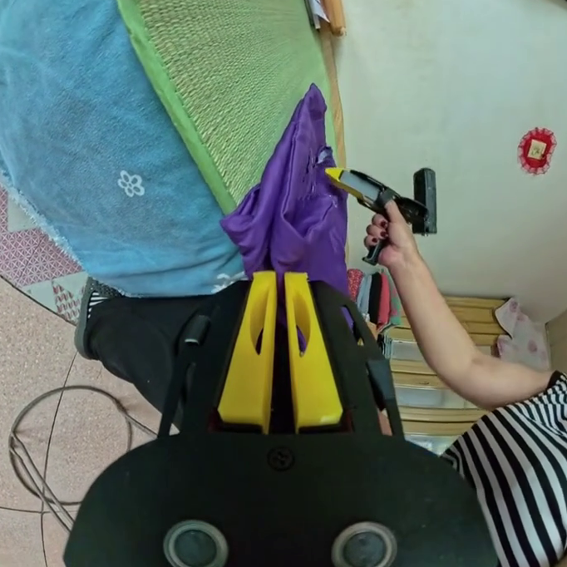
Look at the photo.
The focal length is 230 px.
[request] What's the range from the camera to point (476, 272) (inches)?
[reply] 65.4 inches.
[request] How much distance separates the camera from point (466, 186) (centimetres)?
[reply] 109.2 centimetres.
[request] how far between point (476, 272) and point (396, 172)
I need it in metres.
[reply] 1.269 metres.
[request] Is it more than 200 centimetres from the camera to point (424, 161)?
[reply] No.
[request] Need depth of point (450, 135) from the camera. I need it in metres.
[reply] 0.891 metres.
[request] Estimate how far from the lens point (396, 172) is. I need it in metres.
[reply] 1.202 metres.
